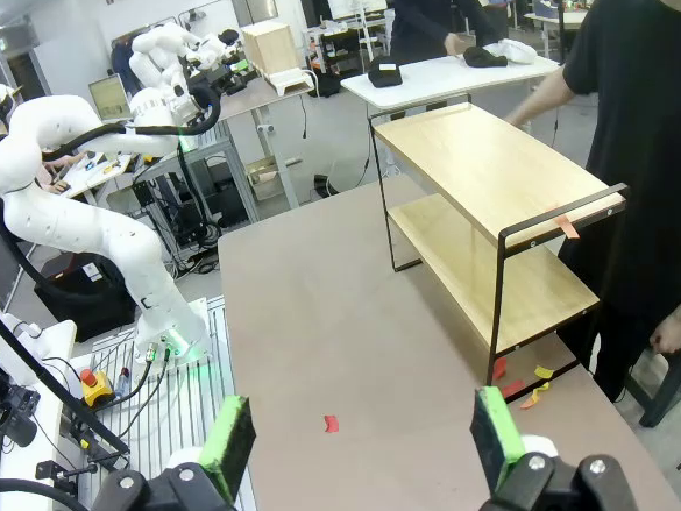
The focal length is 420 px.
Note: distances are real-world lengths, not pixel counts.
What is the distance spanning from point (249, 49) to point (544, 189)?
2.391 m

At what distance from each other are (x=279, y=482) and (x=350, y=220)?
70.1cm

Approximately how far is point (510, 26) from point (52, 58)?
619.6 centimetres

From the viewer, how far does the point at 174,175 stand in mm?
2520

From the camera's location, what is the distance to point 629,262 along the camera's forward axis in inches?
26.79

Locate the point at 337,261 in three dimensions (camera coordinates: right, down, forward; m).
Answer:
(-0.008, 0.014, 1.000)

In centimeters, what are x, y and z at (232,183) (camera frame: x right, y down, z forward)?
(-71.8, -48.3, 271.3)

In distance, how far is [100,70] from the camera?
16.216ft

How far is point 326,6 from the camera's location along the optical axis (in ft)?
17.248

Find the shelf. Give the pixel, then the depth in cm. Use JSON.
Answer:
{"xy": [495, 207], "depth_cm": 47.3}

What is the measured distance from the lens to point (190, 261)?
101.02 inches

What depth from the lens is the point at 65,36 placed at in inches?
173.46

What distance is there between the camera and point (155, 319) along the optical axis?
3.243 ft

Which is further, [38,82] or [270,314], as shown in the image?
[38,82]

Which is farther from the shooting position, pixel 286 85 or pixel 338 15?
pixel 338 15

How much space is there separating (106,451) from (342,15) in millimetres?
5284

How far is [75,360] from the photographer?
1.133 m

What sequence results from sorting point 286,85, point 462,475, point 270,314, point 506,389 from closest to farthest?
point 462,475, point 506,389, point 270,314, point 286,85
